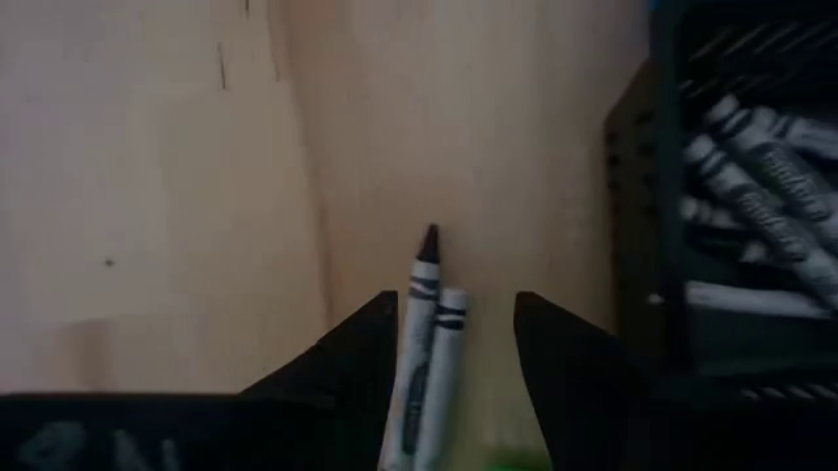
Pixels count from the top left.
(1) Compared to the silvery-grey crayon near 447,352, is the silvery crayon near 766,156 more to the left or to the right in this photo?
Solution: right
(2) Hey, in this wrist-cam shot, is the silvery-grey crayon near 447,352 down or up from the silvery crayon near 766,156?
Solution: down
